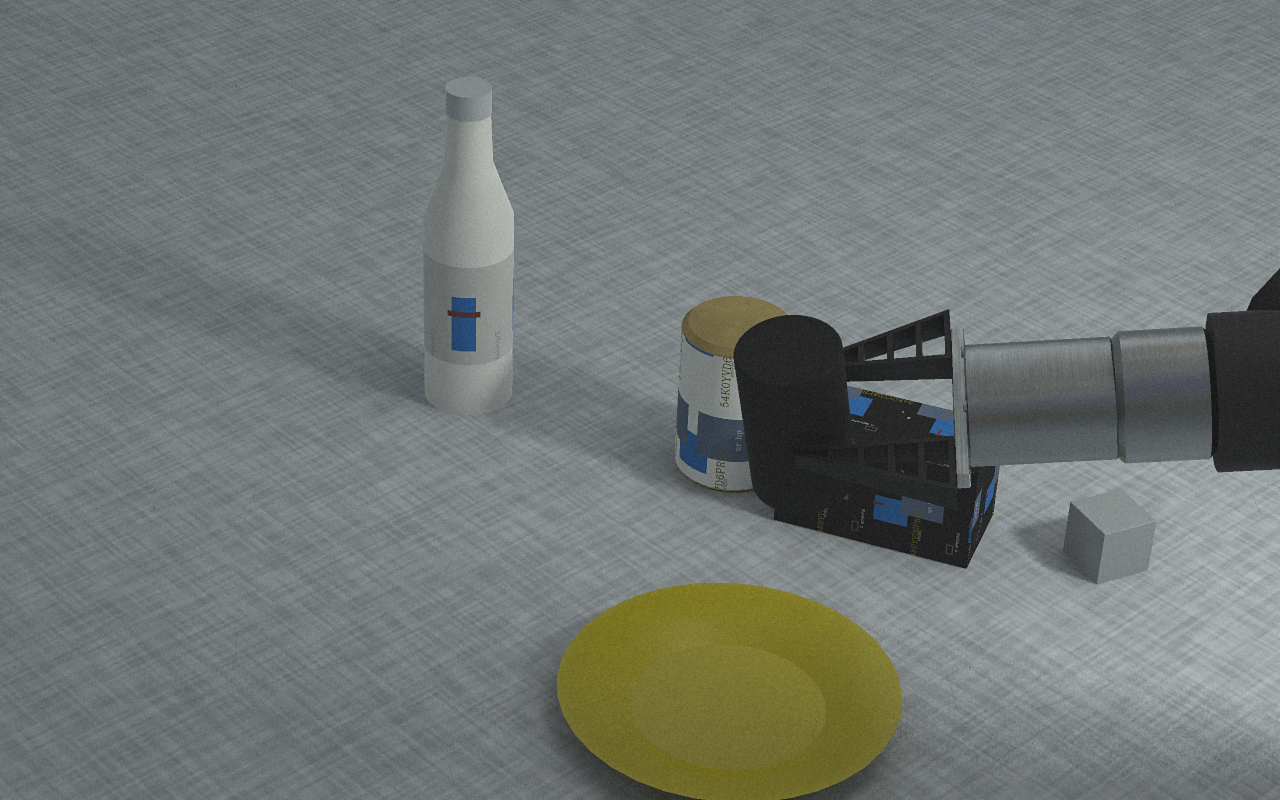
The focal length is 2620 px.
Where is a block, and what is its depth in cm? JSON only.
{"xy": [1109, 536], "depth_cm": 162.1}
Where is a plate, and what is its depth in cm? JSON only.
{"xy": [729, 692], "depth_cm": 153.0}
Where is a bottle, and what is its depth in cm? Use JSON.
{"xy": [468, 264], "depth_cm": 171.2}
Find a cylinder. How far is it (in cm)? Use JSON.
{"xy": [792, 408], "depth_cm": 109.9}
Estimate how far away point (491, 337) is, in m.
1.748
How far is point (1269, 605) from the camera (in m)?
1.627
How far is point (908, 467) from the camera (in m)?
1.625
